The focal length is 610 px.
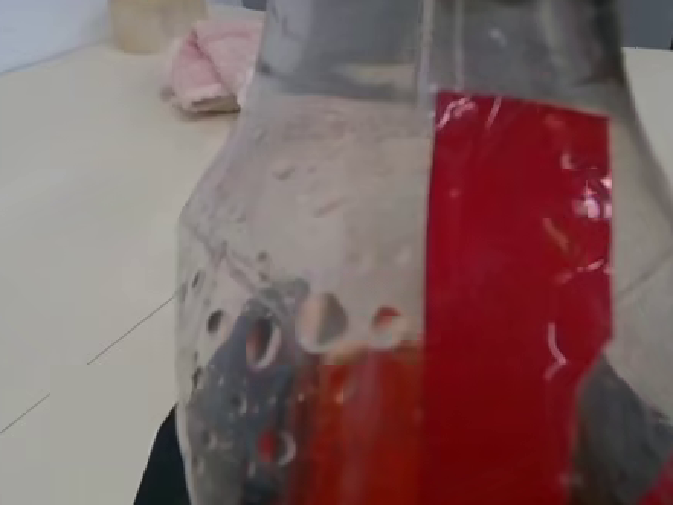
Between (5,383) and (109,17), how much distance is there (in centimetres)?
52.5

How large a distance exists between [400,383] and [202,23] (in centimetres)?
47.3

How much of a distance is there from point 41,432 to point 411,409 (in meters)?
0.197

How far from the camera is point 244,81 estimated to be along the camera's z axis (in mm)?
410

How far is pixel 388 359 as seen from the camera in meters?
0.066

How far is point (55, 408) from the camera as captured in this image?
0.226 meters

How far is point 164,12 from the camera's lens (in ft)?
1.964

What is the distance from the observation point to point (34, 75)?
1.861 feet

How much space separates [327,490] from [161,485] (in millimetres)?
24

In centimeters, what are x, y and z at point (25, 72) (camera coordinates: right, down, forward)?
(-30.0, -17.4, 57.7)

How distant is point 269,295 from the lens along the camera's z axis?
0.073m

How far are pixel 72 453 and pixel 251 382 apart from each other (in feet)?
0.558

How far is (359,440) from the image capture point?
0.065 metres

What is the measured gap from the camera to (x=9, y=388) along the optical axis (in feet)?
0.771

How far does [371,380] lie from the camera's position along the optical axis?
0.066 meters

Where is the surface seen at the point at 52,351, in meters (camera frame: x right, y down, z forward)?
(-0.118, 0.042, 0.251)

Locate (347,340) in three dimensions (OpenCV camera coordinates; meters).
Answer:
(0.001, 0.010, 0.068)
